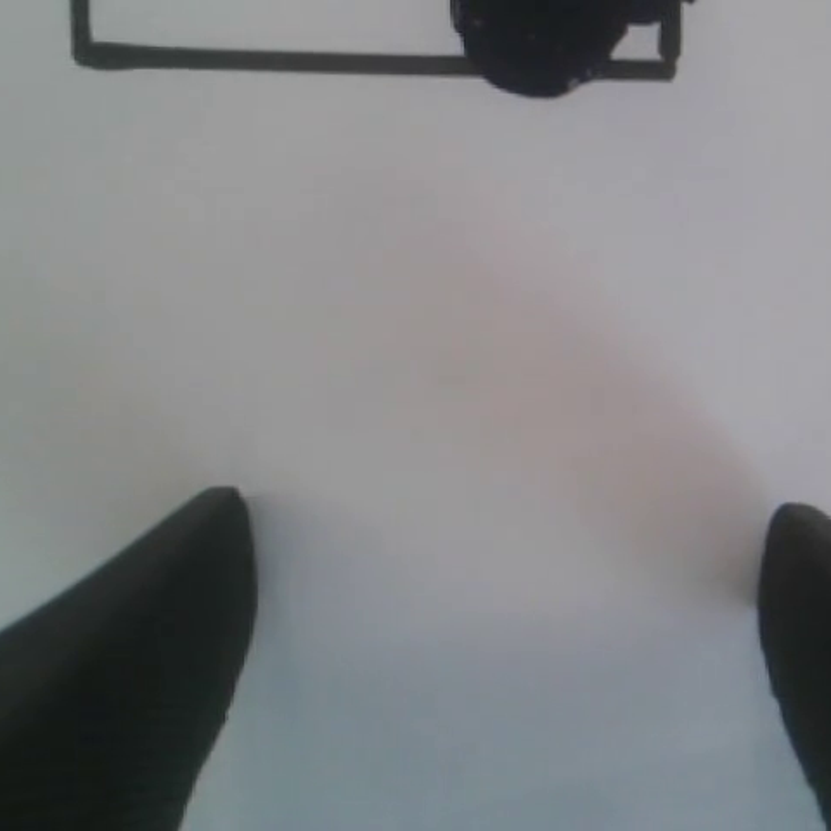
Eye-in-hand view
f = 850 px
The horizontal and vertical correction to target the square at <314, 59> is 3cm to the left and 7cm up.
